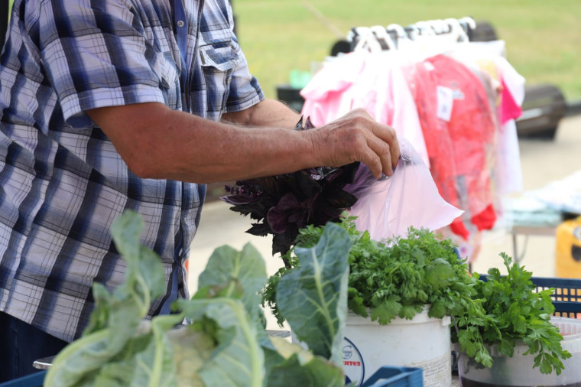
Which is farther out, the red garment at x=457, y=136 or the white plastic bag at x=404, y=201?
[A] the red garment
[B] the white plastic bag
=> A
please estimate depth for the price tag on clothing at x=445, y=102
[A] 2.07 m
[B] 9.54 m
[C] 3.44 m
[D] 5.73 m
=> C
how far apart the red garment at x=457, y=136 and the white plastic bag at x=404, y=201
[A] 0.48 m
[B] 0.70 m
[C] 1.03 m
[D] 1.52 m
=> D
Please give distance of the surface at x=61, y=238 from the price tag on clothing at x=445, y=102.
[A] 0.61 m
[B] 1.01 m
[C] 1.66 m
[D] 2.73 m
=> C
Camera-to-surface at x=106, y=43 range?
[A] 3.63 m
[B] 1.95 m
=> B
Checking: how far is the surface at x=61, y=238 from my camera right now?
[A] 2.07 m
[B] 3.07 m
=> A
